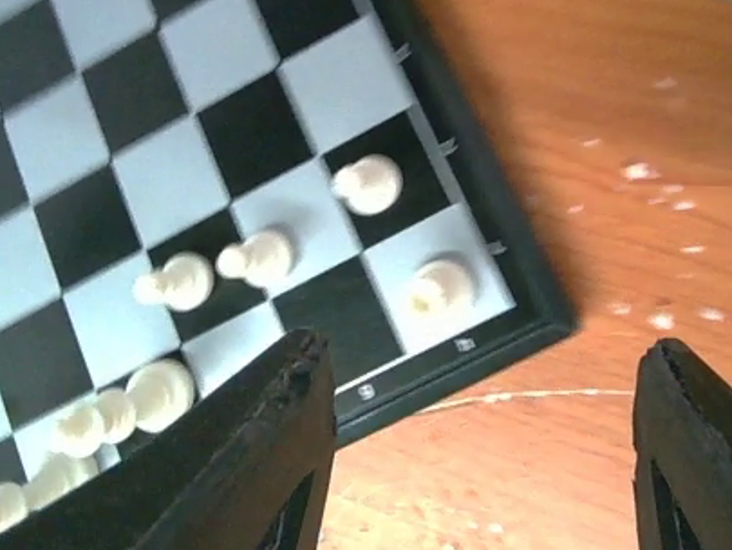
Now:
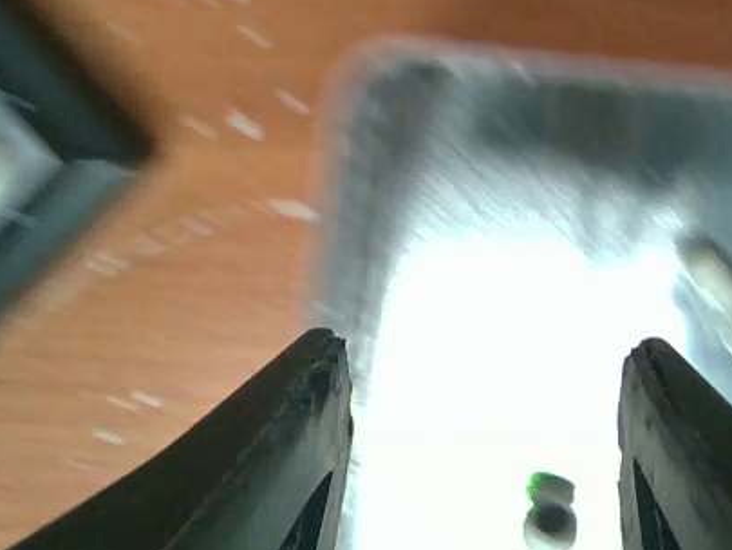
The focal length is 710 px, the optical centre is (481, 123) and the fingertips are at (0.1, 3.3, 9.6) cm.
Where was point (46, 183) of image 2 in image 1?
[495, 320]
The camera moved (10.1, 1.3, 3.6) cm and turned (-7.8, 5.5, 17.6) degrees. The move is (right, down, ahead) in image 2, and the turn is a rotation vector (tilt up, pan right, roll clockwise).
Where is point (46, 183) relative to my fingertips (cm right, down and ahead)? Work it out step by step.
In image 1: (495, 320)
Lens distortion: small
Corrected for the turn = (495, 320) rotated by (7.8, -5.5, -17.6) degrees = (471, 218)
Disparity in x = 471 − 46 = 425 px
Pixels from centre = 471 − 481 = -10 px
Depth = (focal length × move right − pixels from centre × move ahead) / disparity = (710 × 10.1 − (-10) × 3.6) / 425 = (7171 − (-36)) / 425 = 7207 / 425 = 17.0 cm
Right of the camera ≈ -10.6 cm
Down from the camera ≈ 1.5 cm
From the fingertips = (right, down, depth) − fingertips = (-10.6, 1.5, 17.0) − (0.1, 3.3, 9.6) = (-10.7, -1.8, 7.4) cm
Between the fingers? no
